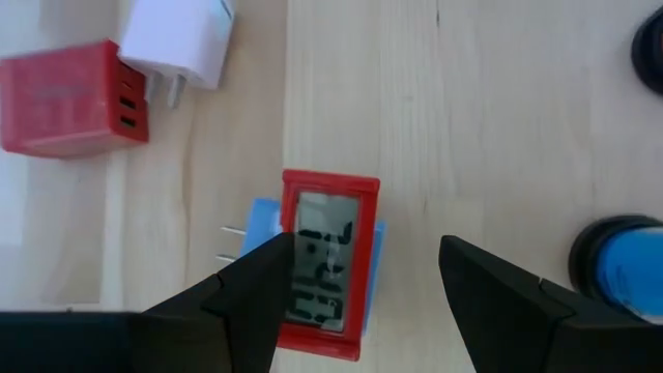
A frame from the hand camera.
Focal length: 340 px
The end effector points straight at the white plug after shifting 8.0 centimeters to the left and 6.5 centimeters up.
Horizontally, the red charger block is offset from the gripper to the left.
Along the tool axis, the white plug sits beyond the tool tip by 6.3 centimeters.
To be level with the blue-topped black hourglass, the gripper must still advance 1.5 centimeters.
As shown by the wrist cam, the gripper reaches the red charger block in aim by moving up.
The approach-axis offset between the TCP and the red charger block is 5.9 centimeters.
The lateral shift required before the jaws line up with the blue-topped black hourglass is 10.2 centimeters to the right.
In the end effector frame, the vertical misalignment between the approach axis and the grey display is 0.9 centimeters down.
